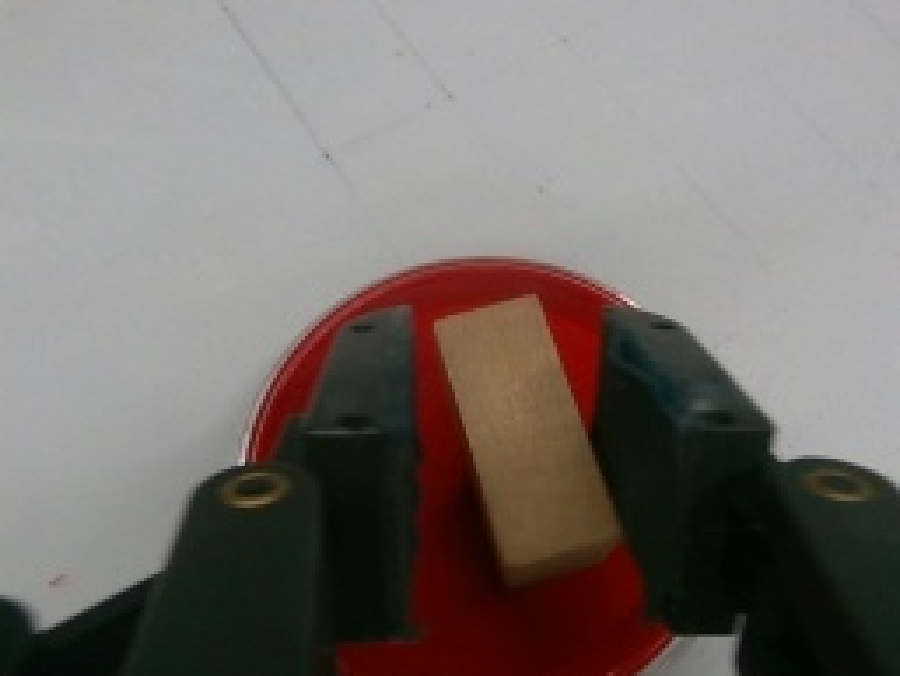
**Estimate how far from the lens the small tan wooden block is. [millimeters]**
Approx. 99 mm.

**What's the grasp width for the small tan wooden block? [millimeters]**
Approx. 15 mm.

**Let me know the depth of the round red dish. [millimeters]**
Approx. 112 mm.

